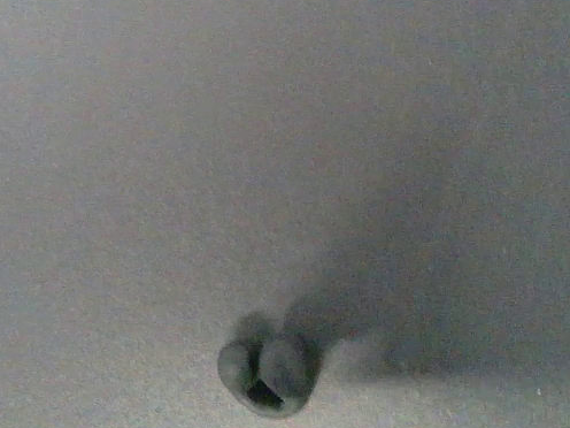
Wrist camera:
Along the viewing direction, how far away is the surface at (155, 163)?
~15.7 centimetres.
Along the viewing direction, how far away is the surface at (499, 297)?
~12.6 centimetres.
Along the viewing direction, how far away is the surface at (112, 222)?
~16.0 centimetres.
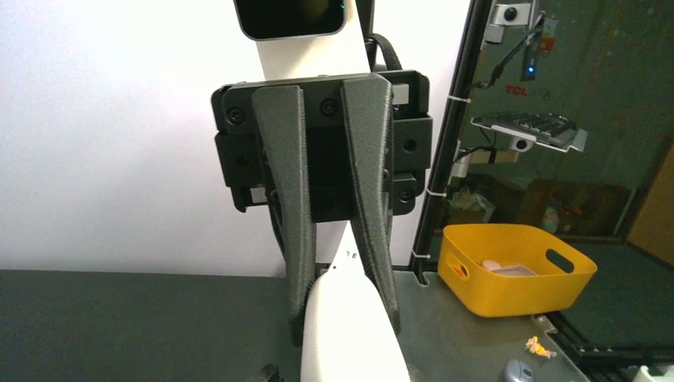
Along the viewing direction, how far away is the surface at (340, 326)?
~8.0 centimetres.
Along the viewing direction, how far away is the surface at (619, 75)?
~265.6 centimetres.
Along the viewing direction, how far away is the surface at (78, 238)?
~72.4 centimetres.
